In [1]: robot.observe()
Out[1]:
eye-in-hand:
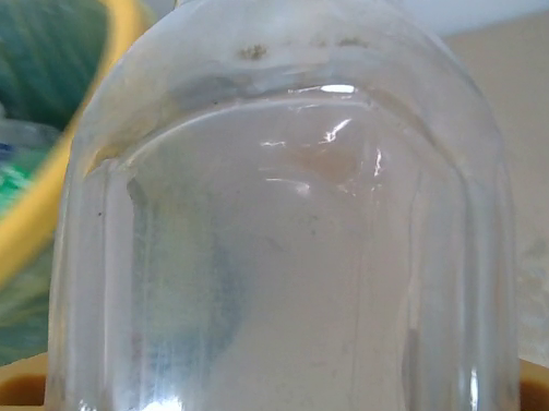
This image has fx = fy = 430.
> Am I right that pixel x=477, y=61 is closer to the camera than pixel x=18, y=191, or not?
no
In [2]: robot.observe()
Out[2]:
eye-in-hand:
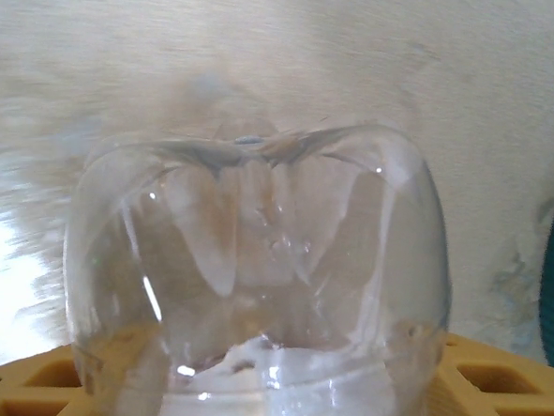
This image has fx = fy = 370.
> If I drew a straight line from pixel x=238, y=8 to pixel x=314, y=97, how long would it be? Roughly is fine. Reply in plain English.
29 mm or so.
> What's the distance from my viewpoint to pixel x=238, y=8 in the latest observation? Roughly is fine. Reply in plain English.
88 mm.
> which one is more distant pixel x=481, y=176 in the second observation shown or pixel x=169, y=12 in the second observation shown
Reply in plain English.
My answer is pixel x=481, y=176 in the second observation shown.
